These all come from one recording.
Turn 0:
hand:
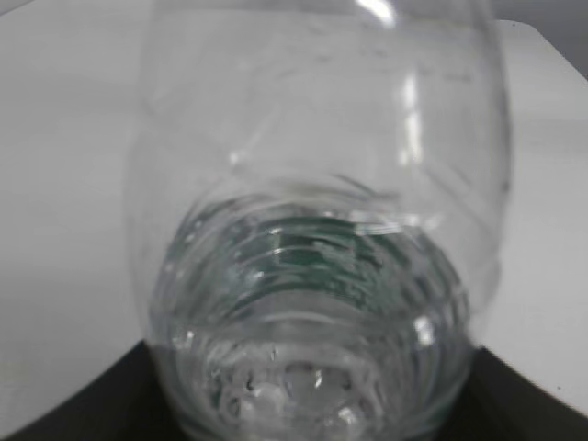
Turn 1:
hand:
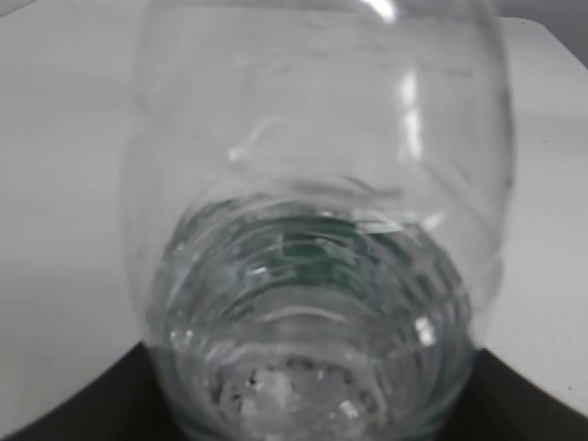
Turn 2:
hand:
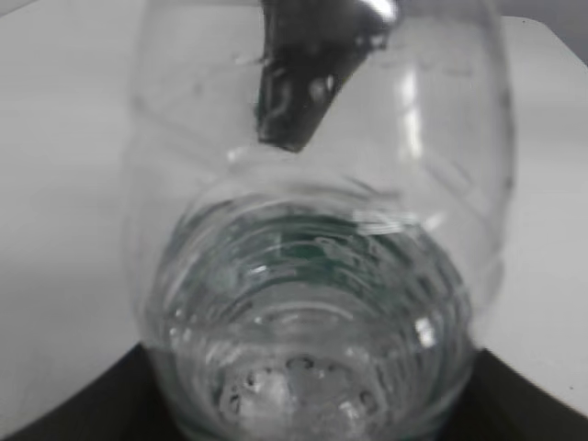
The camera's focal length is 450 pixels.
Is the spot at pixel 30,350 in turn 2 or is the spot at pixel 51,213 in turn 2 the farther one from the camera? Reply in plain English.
The spot at pixel 51,213 in turn 2, by depth.
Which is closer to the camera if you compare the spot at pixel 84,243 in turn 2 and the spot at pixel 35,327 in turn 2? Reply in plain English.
It looks like the spot at pixel 35,327 in turn 2 is nearer.
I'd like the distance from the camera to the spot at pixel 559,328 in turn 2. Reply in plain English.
I'd estimate 192 millimeters.
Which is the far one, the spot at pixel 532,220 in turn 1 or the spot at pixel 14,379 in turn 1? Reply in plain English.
The spot at pixel 532,220 in turn 1 lies farther out.
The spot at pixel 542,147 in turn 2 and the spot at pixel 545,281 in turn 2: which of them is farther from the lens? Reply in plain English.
The spot at pixel 542,147 in turn 2, by depth.
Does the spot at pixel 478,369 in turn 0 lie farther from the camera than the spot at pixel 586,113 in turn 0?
no
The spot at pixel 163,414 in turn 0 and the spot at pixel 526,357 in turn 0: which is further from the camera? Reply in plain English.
The spot at pixel 526,357 in turn 0 is the farther one.
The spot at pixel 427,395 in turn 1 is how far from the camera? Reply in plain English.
I'd estimate 104 millimeters.
